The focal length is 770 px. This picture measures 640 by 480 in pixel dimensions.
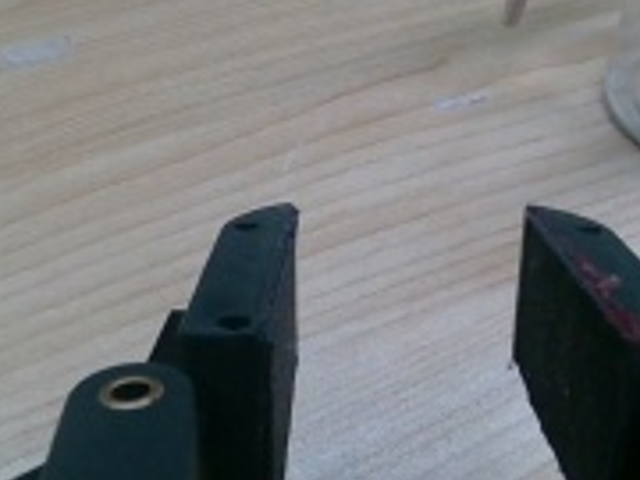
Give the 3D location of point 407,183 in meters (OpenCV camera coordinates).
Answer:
(0.022, -0.014, 0.193)

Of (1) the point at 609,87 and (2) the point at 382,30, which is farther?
(2) the point at 382,30

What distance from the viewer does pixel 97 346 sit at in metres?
0.156

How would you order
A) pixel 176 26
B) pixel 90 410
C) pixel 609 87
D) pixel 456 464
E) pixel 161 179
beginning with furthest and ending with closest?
pixel 176 26 → pixel 609 87 → pixel 161 179 → pixel 456 464 → pixel 90 410

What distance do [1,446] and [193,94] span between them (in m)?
0.111

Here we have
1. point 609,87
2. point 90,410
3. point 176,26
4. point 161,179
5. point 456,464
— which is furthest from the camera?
point 176,26

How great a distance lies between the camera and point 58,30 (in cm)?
23.8

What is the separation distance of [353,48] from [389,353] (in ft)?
0.374

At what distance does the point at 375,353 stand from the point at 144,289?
51 millimetres

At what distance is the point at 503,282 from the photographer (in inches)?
6.73

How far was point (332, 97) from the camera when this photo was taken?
218mm

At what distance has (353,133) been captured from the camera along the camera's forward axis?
0.207 meters

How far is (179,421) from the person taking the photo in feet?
0.214

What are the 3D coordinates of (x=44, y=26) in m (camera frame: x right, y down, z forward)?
(-0.085, -0.066, 0.239)

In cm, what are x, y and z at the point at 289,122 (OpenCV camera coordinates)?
(-0.8, -3.2, 20.9)

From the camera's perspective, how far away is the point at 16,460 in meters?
0.138

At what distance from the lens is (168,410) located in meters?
0.067

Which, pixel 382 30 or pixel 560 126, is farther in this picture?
pixel 382 30

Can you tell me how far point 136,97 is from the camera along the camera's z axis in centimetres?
21.5

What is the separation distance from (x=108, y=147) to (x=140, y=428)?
0.146 m

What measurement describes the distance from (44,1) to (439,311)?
0.170 m

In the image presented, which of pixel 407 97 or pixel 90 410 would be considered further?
pixel 407 97
